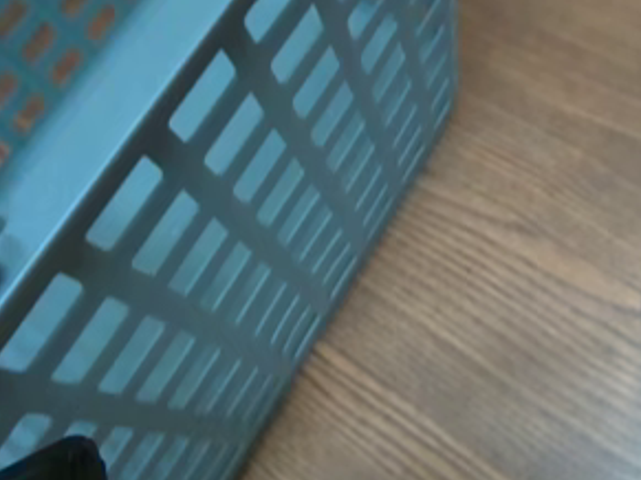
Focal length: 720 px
Q: Compute the depth of the basket seen at (93, 159) in camera coordinates.
A: Its depth is about 16.5 centimeters.
Q: Depth of the spot at (106, 238) from the viewer?
A: Around 20.7 centimeters.
Q: Which of the spot at (234, 357) or the spot at (505, 199) is the shorter distance from the camera?
A: It's the spot at (234, 357).
Q: Please compute the straight-line distance between the spot at (582, 42) and the basket seen at (93, 159).
A: roughly 37.6 centimeters
Q: How far back from the lens is the spot at (549, 124)?
A: About 43.4 centimeters from the camera.
Q: depth of the spot at (439, 388)
A: The spot at (439, 388) sits about 39.6 centimeters away.
Q: Looking at this photo, what's the depth of the spot at (377, 445)?
A: The camera is 39.6 centimeters from the spot at (377, 445).
Q: The spot at (582, 42) is how far from the camera?
A: That's 44.8 centimeters.
